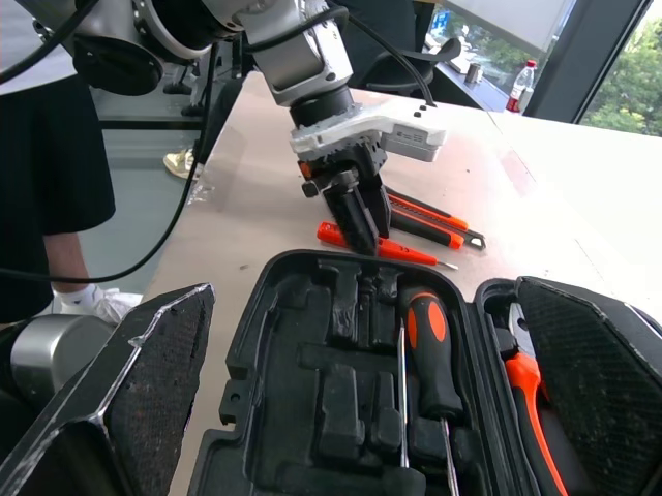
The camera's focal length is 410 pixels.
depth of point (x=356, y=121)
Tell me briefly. 0.28 metres from the camera.
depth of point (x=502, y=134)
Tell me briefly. 0.57 metres from the camera.
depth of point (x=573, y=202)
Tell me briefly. 0.44 metres from the camera.
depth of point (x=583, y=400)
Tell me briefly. 0.07 metres from the camera.
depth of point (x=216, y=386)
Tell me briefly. 0.23 metres from the camera.
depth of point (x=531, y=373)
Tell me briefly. 0.24 metres from the camera.
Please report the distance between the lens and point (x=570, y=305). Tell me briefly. Approximately 0.08 metres.
